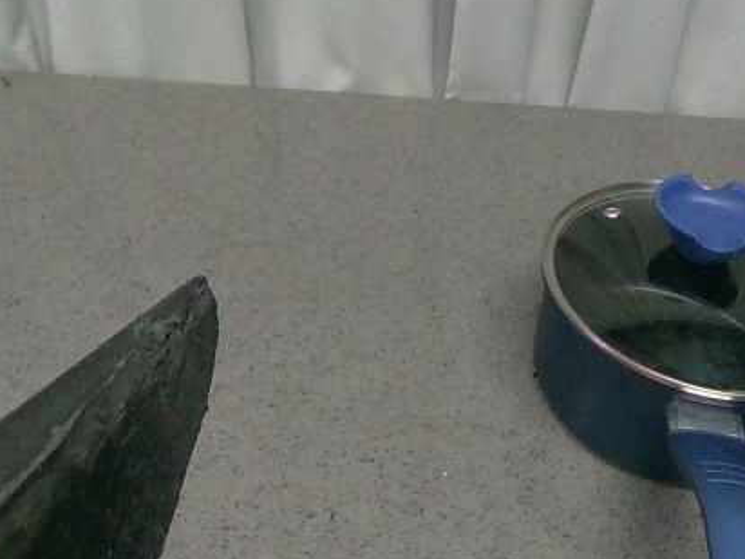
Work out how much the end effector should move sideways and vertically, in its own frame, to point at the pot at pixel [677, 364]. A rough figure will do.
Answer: It's 10 centimeters to the right and 19 centimeters down.
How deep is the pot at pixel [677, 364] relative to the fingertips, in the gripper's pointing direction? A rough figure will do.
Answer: 18 centimeters ahead.
